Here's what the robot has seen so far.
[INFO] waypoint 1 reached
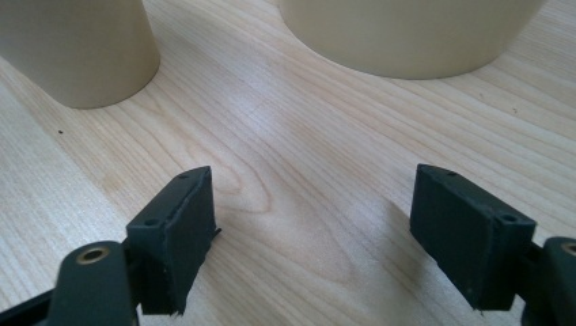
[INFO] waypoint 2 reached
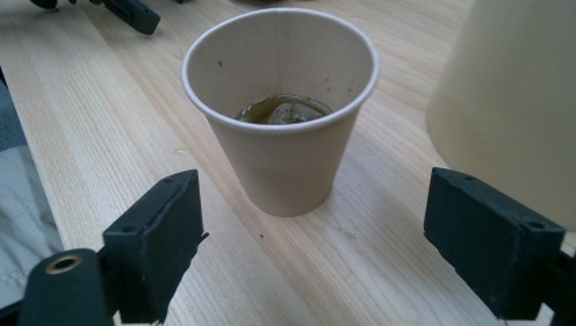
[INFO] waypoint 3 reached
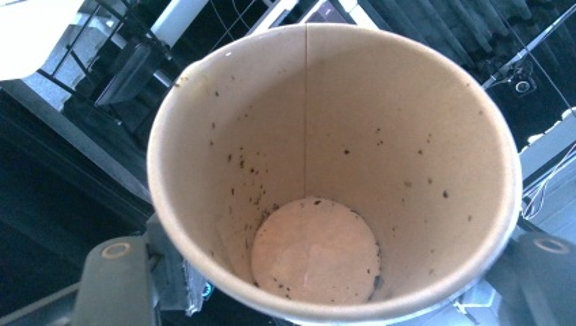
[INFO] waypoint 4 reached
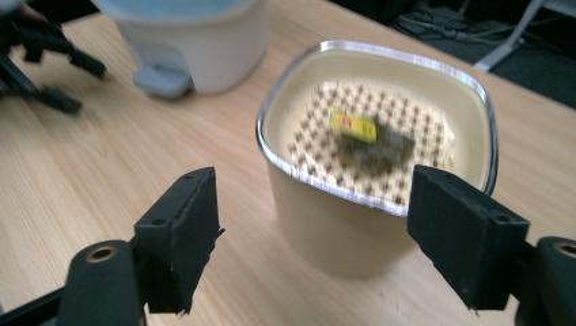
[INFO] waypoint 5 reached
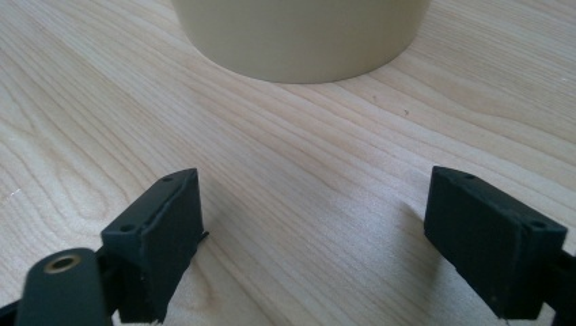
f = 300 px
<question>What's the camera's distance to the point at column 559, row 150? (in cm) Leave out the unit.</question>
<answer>11.7</answer>
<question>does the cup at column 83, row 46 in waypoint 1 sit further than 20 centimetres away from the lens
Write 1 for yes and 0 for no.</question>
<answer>0</answer>
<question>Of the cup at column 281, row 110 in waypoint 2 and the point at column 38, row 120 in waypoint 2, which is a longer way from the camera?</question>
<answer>point at column 38, row 120 in waypoint 2</answer>
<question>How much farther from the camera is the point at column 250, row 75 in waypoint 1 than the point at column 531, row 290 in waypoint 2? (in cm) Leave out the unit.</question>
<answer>7.5</answer>
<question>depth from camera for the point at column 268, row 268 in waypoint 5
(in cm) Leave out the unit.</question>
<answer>9.6</answer>
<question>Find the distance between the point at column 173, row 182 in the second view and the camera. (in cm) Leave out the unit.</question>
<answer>8.6</answer>
